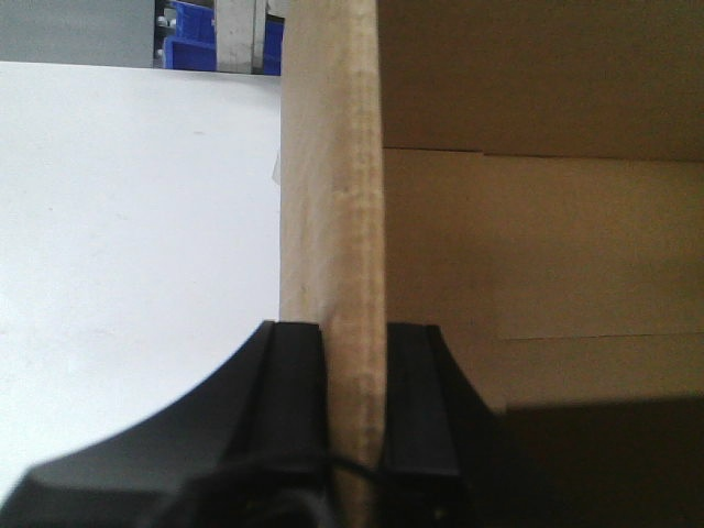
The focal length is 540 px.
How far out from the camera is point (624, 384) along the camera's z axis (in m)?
0.361

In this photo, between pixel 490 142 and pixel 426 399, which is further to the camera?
pixel 490 142

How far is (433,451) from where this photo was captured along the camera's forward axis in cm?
7.6

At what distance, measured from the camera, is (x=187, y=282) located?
0.553m

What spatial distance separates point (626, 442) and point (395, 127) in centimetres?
24.8

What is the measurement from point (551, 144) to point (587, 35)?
0.408 ft

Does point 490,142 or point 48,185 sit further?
point 48,185

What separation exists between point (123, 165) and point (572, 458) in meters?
0.538

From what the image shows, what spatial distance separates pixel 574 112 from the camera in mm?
337

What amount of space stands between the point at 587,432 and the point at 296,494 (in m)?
0.337

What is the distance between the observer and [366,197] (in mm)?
95

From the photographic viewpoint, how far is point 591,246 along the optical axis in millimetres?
387

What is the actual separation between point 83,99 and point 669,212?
2.136 ft

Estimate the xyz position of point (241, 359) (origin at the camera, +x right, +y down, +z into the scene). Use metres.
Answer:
(-0.017, 0.021, 0.095)

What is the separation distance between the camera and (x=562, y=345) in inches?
14.34

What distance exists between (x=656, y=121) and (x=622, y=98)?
5.3 cm

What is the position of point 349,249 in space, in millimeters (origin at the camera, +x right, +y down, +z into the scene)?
(2, 2, 95)

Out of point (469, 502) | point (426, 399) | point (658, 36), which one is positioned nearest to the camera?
point (469, 502)

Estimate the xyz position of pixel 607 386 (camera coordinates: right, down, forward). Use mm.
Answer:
(176, 96, 359)

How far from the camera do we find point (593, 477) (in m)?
0.335

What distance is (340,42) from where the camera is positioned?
0.356 feet

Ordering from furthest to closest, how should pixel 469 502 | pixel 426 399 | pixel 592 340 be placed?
pixel 592 340 → pixel 426 399 → pixel 469 502

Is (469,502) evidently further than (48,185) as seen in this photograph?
No
